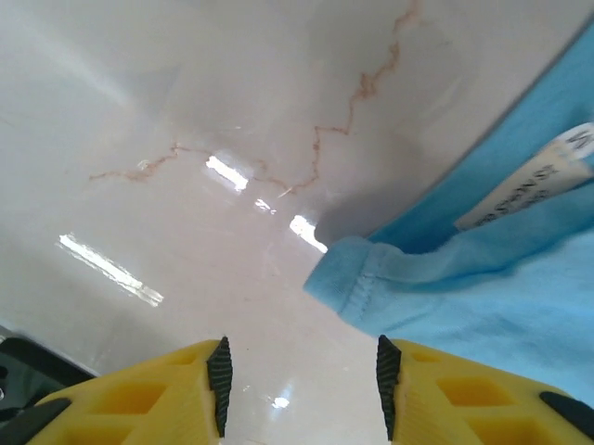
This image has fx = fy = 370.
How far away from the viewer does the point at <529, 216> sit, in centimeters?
around 11.7 cm
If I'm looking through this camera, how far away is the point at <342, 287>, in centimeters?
around 12.5 cm
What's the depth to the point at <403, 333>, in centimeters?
around 12.7 cm
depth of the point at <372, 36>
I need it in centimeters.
around 10.9 cm
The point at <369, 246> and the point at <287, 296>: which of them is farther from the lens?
the point at <287, 296>
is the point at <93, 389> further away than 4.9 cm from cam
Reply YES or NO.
YES
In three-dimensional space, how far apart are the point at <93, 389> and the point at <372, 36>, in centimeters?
around 11.3 cm
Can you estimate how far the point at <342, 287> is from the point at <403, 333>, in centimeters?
around 2.7 cm
